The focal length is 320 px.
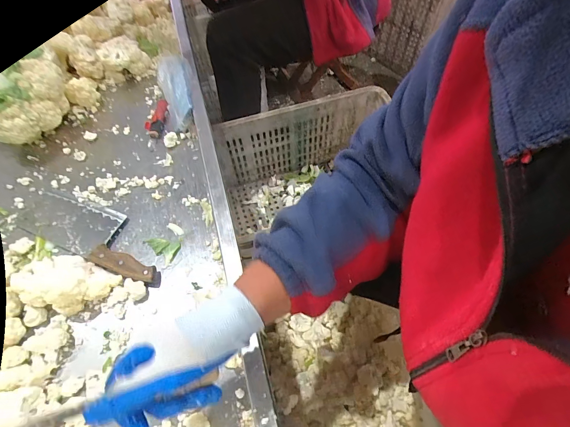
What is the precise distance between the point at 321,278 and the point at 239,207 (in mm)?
780

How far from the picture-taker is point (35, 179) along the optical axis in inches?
26.41

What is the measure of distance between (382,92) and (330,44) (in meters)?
0.199

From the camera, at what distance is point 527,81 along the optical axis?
16.4cm

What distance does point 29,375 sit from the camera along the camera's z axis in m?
0.455

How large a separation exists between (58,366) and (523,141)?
0.608 metres

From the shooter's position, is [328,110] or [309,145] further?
[309,145]

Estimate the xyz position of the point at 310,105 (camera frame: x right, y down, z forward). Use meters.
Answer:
(0.072, -0.304, 0.901)

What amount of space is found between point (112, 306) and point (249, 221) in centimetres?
56.8

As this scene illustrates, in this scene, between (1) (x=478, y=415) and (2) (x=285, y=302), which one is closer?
(1) (x=478, y=415)

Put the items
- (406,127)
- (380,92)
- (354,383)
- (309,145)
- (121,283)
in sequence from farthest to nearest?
(309,145) > (380,92) > (354,383) > (121,283) > (406,127)

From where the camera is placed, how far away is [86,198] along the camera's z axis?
2.037 feet

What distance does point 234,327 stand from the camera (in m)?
0.291

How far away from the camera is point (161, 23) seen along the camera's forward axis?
971 millimetres

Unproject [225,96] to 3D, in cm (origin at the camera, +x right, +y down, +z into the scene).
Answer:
(-19.5, -38.6, 106.0)

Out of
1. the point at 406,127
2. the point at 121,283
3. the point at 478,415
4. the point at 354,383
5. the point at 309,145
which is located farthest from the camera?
the point at 309,145

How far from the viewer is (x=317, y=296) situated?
0.305 meters

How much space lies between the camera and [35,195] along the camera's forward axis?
647 mm

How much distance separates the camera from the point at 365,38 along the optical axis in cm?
97.5

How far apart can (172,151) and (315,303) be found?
0.493m

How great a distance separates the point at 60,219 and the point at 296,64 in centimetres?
102.4

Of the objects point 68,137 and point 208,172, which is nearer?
point 208,172

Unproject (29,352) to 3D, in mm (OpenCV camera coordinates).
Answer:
(-375, 204, 472)
